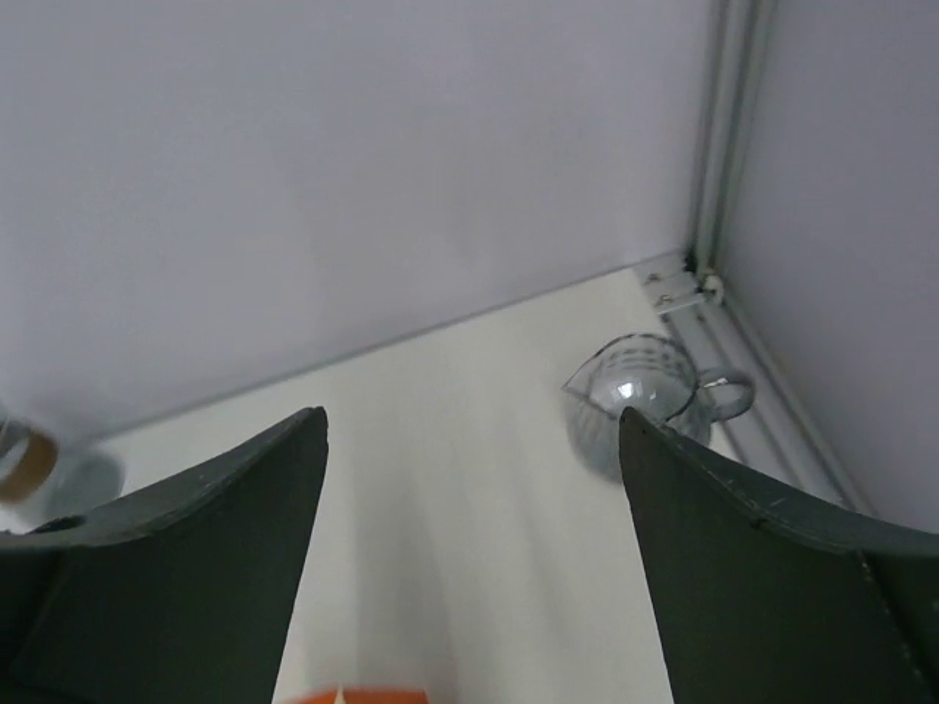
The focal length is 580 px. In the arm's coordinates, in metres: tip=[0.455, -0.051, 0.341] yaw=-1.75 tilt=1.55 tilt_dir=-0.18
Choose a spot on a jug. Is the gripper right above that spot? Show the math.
Jug: pixel (640, 370)
Spot straight below the gripper: (582, 657)
Error right in the image ≈ 0.079 m
Error up in the image ≈ 0.227 m
Image right, in the arm's axes = (cos(yaw), sin(yaw)) = (cos(-1.75), sin(-1.75)) = (-0.178, -0.984)
Image up, in the arm's axes = (-sin(yaw), cos(yaw)) = (0.984, -0.178)
Move = error right × image right + error up × image up = 0.079 × (-0.178, -0.984) + 0.227 × (0.984, -0.178) = (0.209, -0.118) m
Goal = tip + move = (0.455, -0.051) + (0.209, -0.118) = (0.664, -0.169) m
Distance to move = √(0.209² + (-0.118)²) = 0.240 m
Lined up (within 0.02 m)? 0.240 ≥ 0.02, so no
